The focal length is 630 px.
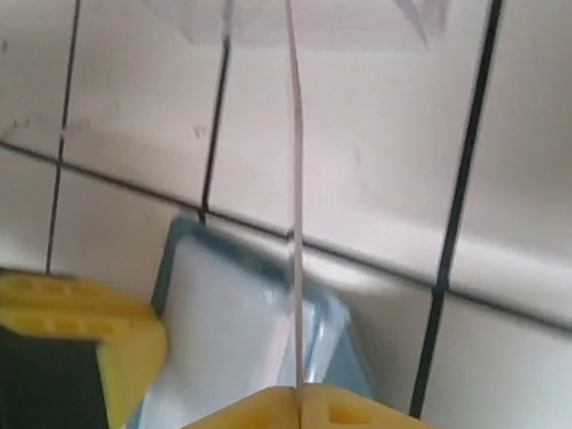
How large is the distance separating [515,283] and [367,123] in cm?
6.5

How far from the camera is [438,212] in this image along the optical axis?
185mm

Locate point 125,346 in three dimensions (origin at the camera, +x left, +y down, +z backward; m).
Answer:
(0.055, 0.045, -0.218)

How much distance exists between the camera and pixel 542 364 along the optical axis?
169mm

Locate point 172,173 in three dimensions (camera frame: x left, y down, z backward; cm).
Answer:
(4.6, -1.7, -25.4)

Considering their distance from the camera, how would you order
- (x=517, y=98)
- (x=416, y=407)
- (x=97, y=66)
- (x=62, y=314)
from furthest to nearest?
(x=97, y=66), (x=62, y=314), (x=416, y=407), (x=517, y=98)

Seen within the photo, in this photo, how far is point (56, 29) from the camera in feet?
0.98

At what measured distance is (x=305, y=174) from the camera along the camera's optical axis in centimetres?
21.4

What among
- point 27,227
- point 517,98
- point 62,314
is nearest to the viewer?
point 517,98

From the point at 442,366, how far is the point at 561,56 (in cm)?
9.3

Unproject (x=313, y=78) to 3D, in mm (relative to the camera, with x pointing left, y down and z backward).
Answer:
(-9, -46, -210)

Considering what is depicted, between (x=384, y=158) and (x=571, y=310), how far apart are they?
0.07 meters

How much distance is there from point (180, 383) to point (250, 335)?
44 millimetres

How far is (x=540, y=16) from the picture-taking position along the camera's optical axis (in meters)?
0.17

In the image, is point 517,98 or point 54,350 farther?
point 54,350

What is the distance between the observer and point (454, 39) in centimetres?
17.9

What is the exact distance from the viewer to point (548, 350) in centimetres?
16.8

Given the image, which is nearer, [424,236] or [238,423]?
[238,423]

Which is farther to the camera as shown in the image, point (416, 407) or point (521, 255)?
point (416, 407)

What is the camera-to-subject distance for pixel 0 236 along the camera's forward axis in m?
0.34

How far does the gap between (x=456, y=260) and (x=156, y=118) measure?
0.453 ft

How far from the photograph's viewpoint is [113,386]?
214 mm

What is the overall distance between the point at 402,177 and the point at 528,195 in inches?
1.49
